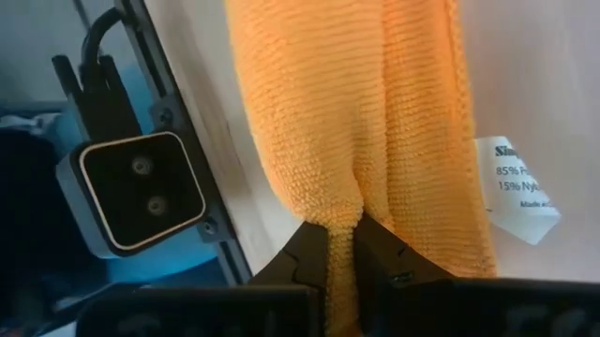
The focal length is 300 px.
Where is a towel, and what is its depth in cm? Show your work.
Location: (352, 214)
Edges: (265, 172), (474, 141)
Span in pixels = sqrt((474 - 265)^2 + (172 - 141)^2) = 211 px
Real span: about 5.8 cm
Distance = focal length * real span / span in pixels = 300 * 5.8 / 211 = 8.2 cm
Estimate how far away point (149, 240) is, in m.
0.11
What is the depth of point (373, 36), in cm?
8.3
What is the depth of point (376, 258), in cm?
7.3
